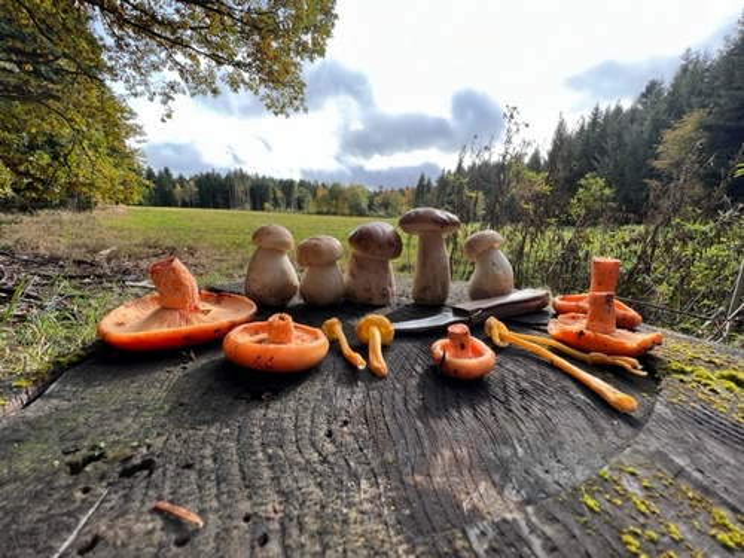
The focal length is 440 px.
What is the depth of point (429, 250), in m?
0.453
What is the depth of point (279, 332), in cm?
29.5
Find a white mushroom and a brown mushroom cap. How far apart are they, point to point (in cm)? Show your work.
White mushroom: pixel (430, 253), depth ≈ 45.1 cm
Brown mushroom cap: pixel (429, 220), depth ≈ 42.8 cm
Gap across the image ≈ 3.1 cm
Depth gap = 45.1 − 42.8 = 2.3 cm
Distance = √(gap across the image² + depth gap²) = √(3.1² + 2.3²) = 3.9 cm
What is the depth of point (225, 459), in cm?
21.7
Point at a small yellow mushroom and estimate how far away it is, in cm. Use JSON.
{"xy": [375, 340], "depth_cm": 32.4}
